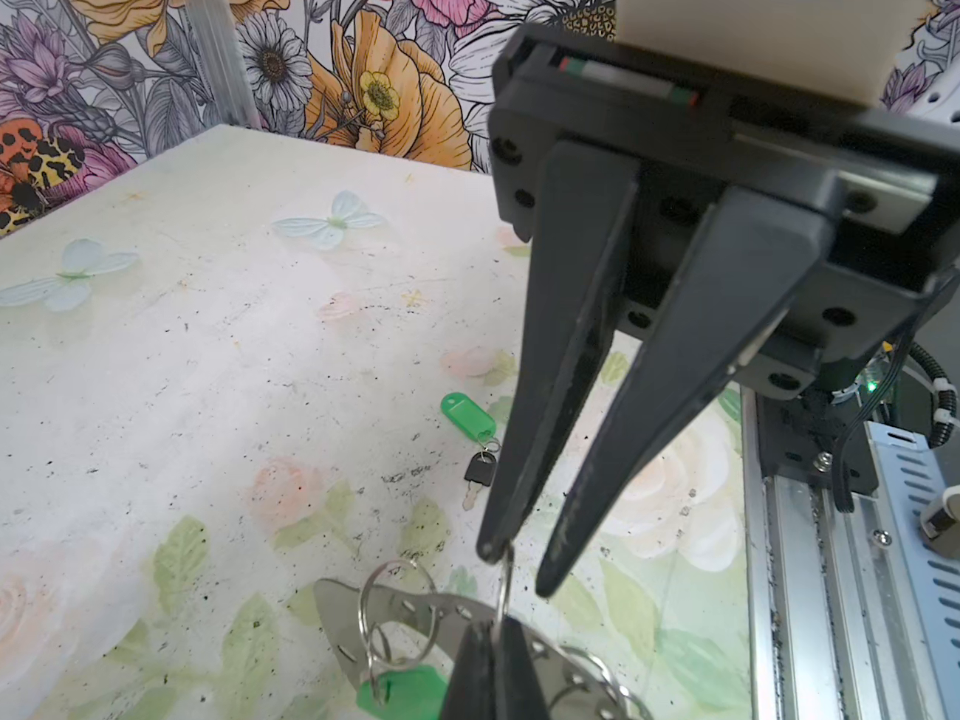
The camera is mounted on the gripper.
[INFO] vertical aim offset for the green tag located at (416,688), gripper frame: down 15.2 centimetres
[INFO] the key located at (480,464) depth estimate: 33.5 centimetres
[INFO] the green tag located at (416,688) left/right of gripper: left
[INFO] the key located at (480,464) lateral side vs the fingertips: left
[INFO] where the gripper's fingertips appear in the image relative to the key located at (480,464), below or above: below
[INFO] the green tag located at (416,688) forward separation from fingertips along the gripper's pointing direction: 9.0 centimetres
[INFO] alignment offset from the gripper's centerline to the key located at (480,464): left 1.2 centimetres; down 11.6 centimetres
